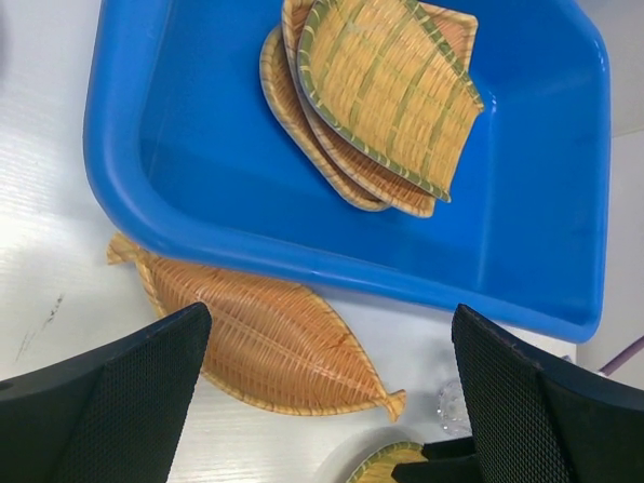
1. If I'm looking through this camera, how far away is the leaf-shaped tray at [380, 72]? A rough figure will do.
421 mm
2. Looking at this frame, should the TCP go left to align with the leaf-shaped tray at [380, 72]?
No
3. From the jaws, how far left or right is the blue plastic bin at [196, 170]? A rough figure will do.
Left 114 mm
4. How far does the hand need to go straight ahead to be even with the blue plastic bin? A rough figure will do.
187 mm
